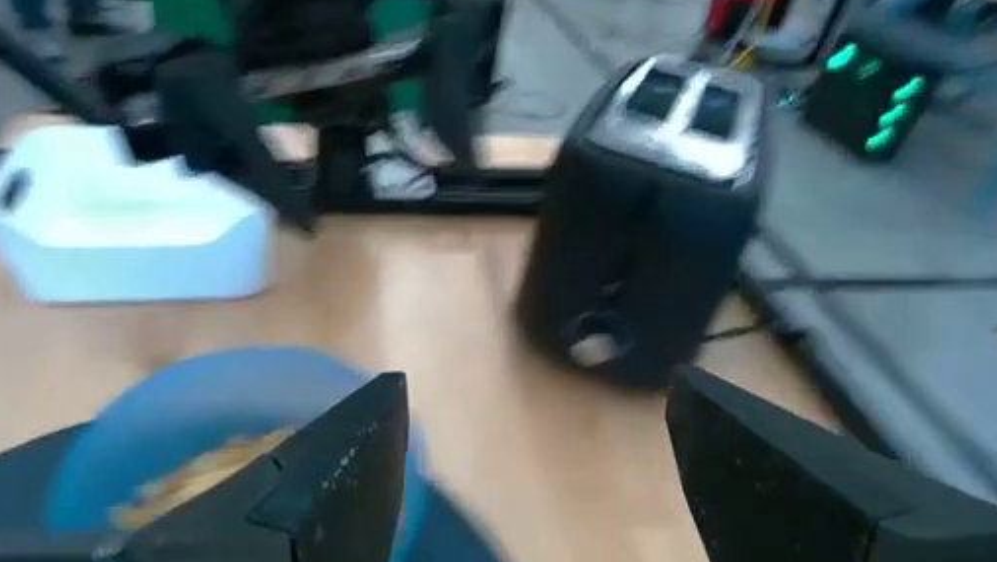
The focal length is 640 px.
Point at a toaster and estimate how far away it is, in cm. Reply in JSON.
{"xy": [647, 213], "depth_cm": 39.6}
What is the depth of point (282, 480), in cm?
6.9
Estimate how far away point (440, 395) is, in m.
0.464
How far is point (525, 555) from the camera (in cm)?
37.5
